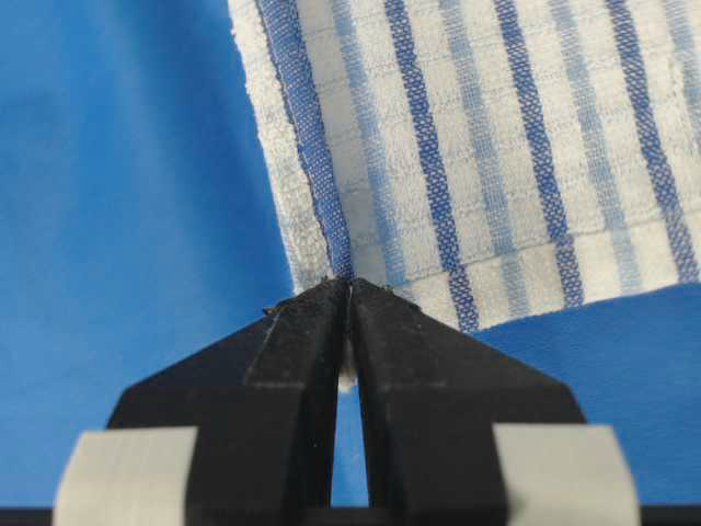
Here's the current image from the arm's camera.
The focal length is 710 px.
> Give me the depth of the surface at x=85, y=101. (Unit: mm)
The surface at x=85, y=101 sits about 199 mm away.
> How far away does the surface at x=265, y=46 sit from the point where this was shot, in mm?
Close to 177 mm.
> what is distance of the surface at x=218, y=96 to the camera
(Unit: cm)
The surface at x=218, y=96 sits about 19.0 cm away.
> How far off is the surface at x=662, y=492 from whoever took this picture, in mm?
It's roughly 178 mm from the lens.
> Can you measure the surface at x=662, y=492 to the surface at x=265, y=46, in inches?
Roughly 5.9 in in a straight line.
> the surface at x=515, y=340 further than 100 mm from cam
yes
